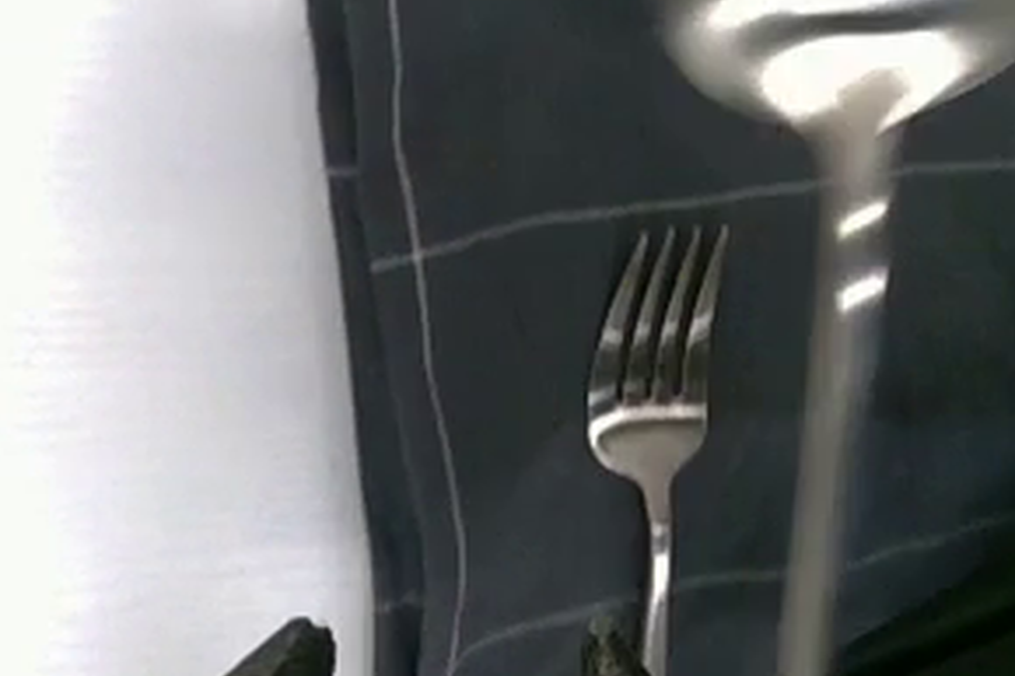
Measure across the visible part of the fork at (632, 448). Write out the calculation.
Real span: about 2.2 cm
Endpoints: (593, 444), (691, 455)
Span in pixels = sqrt((691 - 593)^2 + (455 - 444)^2) = 99 px
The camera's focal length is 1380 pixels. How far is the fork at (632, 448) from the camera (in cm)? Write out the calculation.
Depth = focal length * real span / span in pixels = 1380 * 2.2 / 99 = 30.7 cm
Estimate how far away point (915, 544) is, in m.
0.318
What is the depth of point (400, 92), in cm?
25.1
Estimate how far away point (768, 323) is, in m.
0.288
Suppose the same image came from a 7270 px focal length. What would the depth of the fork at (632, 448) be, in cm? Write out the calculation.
Depth = focal length * real span / span in pixels = 7270 * 2.2 / 99 = 161.6 cm
